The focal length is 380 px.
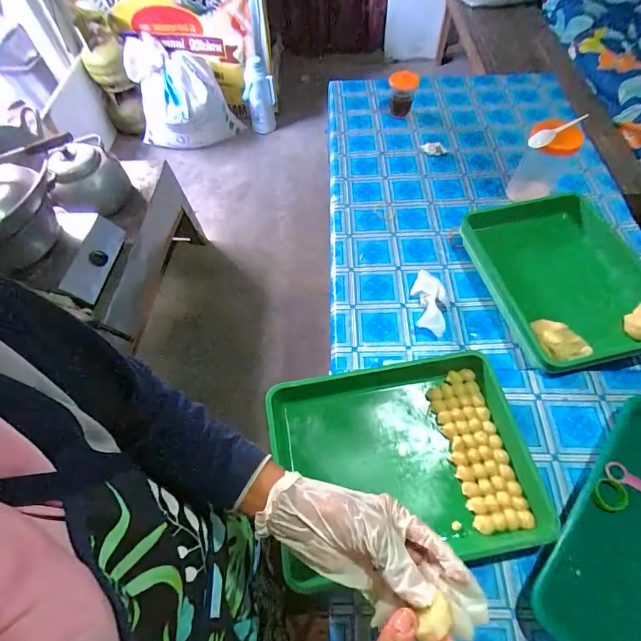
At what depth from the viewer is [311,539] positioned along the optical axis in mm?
340

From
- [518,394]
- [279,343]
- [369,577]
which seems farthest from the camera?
[279,343]

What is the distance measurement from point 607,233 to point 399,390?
0.538 meters

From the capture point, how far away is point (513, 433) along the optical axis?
586 mm

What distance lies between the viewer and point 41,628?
0.581 ft

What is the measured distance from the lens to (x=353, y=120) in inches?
42.64

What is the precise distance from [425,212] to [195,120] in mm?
1546

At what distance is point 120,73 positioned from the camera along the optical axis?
6.341 ft

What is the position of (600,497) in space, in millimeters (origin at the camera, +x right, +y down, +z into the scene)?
(392, 247, 525)

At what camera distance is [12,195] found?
3.312 ft

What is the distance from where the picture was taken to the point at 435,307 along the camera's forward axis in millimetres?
728

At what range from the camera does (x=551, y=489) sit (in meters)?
0.550

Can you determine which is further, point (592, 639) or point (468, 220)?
point (468, 220)

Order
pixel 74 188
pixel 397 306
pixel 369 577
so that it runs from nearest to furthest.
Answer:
pixel 369 577 → pixel 397 306 → pixel 74 188

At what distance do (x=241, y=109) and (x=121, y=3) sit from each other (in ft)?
2.287

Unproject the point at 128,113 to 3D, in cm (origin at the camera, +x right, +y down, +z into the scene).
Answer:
(-105.8, -113.7, 206.6)

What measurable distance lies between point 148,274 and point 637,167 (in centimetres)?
193.1

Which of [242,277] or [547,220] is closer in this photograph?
[547,220]

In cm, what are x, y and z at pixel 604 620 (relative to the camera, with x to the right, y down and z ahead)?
(35.3, 37.3, 46.7)

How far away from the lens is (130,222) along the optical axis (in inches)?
53.09

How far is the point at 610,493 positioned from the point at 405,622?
41.2 cm

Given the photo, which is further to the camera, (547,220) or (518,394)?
(547,220)

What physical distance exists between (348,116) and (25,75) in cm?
206.1
